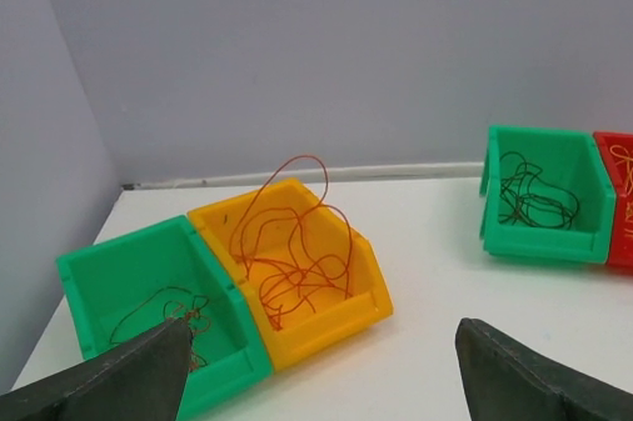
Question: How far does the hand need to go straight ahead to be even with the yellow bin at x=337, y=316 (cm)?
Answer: About 15.3 cm

